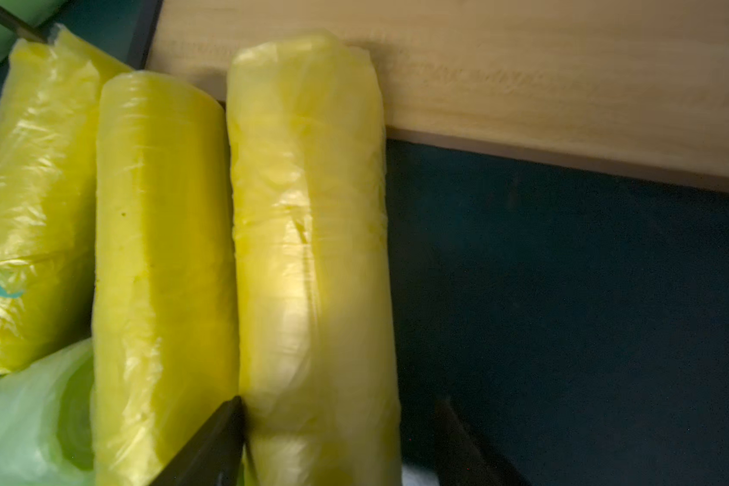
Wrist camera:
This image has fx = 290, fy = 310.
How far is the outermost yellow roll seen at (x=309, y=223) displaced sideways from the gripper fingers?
1 cm to the left
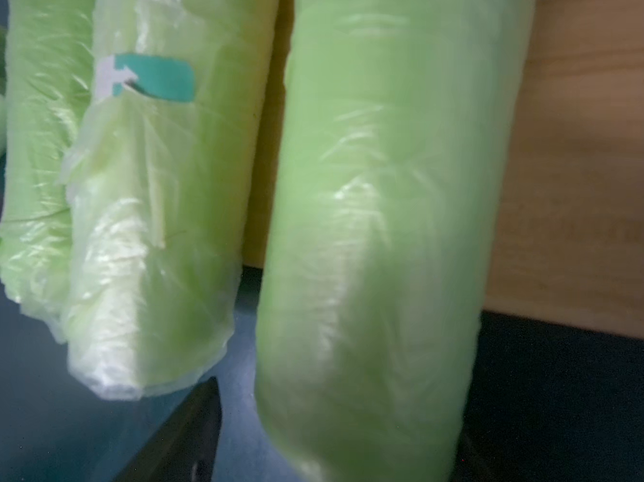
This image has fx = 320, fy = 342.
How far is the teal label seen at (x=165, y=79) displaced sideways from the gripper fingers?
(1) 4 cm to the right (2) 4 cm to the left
(2) 4 cm to the left
